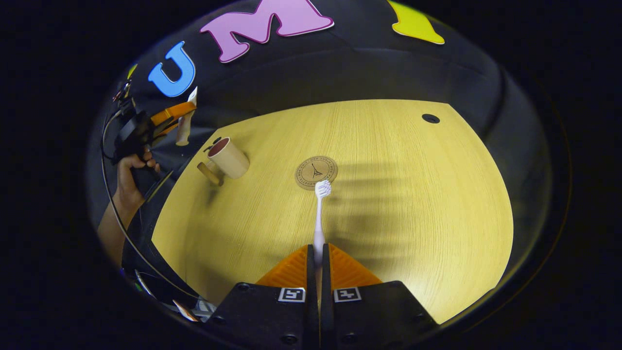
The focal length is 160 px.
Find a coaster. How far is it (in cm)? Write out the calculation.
Location: (316, 169)
Endpoints: (296, 180), (335, 163)
Span in pixels = √((335 − 296)² + (180 − 163)²) = 43 px
Physical span ≈ 9.6 cm
Distance from the camera = focal length × physical span ÷ span in pixels = 160 × 9.6 ÷ 43 = 35.7 cm
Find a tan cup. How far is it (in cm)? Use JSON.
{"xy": [225, 156], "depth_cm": 33.9}
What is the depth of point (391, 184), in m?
0.267
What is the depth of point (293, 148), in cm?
41.1
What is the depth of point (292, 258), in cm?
11.4
